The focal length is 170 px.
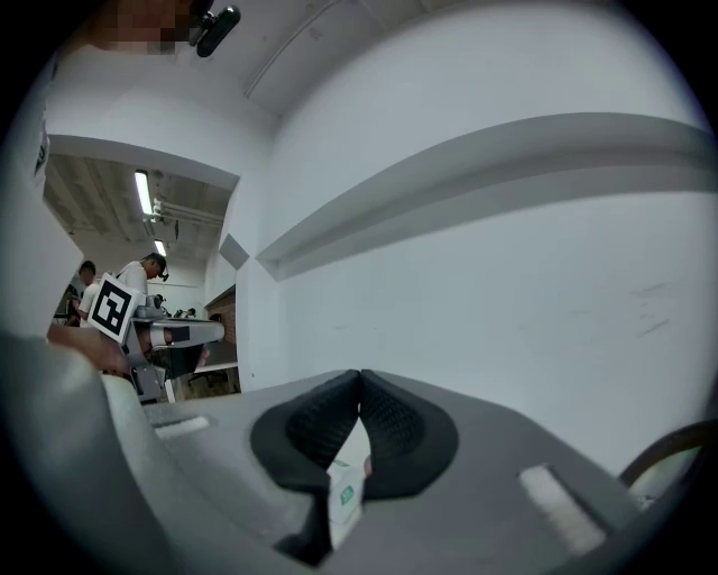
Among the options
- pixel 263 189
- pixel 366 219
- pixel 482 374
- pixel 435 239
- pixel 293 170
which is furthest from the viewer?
pixel 263 189

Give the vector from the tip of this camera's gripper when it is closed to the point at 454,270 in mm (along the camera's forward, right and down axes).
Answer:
(344, 281, -105)

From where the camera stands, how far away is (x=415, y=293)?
1.700ft

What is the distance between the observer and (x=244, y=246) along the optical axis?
948mm

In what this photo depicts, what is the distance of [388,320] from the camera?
0.57m

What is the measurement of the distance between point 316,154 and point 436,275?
0.75 m

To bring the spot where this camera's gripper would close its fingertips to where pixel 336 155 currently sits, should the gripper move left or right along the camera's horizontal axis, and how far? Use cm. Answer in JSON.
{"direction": "left", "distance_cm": 8.9}

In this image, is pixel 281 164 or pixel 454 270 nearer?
pixel 454 270

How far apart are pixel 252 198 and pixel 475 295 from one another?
1.41m

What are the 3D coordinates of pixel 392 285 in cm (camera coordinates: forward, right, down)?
(57.2, 10.9, -0.7)

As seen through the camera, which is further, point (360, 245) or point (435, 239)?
point (360, 245)

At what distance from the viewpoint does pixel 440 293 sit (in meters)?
0.47

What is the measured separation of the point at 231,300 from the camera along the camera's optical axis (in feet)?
6.82

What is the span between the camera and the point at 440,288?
0.47m

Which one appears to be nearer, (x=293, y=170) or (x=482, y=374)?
(x=482, y=374)

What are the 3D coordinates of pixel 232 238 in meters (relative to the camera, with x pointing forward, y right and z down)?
(0.907, -0.814, -0.315)

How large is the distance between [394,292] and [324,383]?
19.48 inches

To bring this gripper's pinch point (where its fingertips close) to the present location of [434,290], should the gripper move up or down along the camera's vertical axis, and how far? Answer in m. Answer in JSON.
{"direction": "up", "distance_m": 0.046}

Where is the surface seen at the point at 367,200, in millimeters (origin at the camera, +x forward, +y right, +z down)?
(567, 26, -314)

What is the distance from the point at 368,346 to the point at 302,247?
0.66 metres

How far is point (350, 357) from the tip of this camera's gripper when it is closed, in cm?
60.0

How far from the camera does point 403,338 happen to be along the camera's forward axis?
20.88 inches

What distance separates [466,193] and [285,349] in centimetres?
118.2

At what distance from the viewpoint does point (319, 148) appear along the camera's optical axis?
65.2cm

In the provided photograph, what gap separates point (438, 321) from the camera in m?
0.47

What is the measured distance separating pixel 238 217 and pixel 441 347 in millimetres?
1315

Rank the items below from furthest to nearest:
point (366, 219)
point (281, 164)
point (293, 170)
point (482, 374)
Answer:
point (281, 164)
point (293, 170)
point (366, 219)
point (482, 374)
